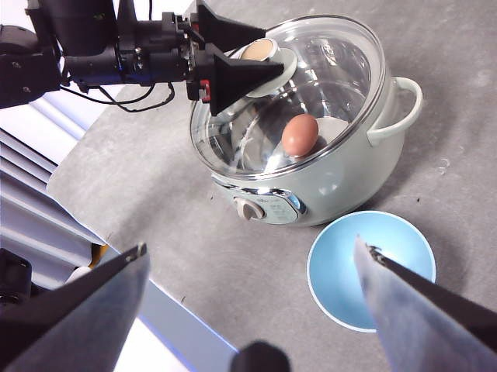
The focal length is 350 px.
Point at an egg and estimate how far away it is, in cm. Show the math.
Position in the image: (300, 134)
Edges: (290, 155), (310, 115)
Size in pixels = √((310 - 290)² + (155 - 115)²) = 45 px
Physical size ≈ 5.4 cm
Depth = focal length · physical size / size in pixels = 350 · 5.4 / 45 = 42.0 cm
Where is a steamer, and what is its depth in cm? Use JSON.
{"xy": [311, 178], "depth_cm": 33.9}
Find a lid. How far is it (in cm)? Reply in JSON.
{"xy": [291, 93], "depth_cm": 46.9}
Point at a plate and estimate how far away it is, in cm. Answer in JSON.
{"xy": [338, 267], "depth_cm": 38.1}
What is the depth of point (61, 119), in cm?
139.0
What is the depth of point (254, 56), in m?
0.35
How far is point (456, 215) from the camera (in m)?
0.37
